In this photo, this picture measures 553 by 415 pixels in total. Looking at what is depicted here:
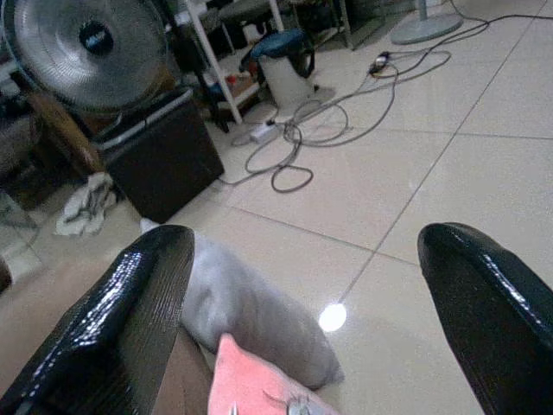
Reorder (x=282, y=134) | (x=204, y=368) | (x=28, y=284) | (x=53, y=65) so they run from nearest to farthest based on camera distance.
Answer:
(x=204, y=368), (x=28, y=284), (x=53, y=65), (x=282, y=134)

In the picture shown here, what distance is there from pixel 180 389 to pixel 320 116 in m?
1.324

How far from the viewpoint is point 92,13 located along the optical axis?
1070 mm

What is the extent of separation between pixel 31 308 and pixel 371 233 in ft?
2.358

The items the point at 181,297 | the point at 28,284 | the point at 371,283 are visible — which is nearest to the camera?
the point at 181,297

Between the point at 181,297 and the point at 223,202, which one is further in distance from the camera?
the point at 223,202

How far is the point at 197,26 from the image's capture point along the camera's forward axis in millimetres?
1493

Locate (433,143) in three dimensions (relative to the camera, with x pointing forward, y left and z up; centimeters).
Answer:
(109.1, -47.6, 19.5)

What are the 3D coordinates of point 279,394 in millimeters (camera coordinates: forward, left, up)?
(338, 0, -179)

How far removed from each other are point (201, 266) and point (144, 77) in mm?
968

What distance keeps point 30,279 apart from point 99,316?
2.182 ft

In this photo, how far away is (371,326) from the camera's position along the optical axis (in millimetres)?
717

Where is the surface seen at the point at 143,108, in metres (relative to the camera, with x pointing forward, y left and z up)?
(1.275, 0.489, 0.356)

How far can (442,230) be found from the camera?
93 mm

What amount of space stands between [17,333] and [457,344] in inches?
21.18

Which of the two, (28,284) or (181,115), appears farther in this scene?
(181,115)

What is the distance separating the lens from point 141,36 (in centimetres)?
115.5

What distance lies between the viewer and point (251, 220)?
112.2cm

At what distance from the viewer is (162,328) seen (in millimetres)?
76

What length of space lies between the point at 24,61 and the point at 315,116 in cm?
103.1

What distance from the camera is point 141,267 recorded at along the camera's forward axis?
0.072 metres

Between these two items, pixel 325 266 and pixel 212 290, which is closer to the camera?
pixel 212 290

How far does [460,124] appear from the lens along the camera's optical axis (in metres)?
1.123
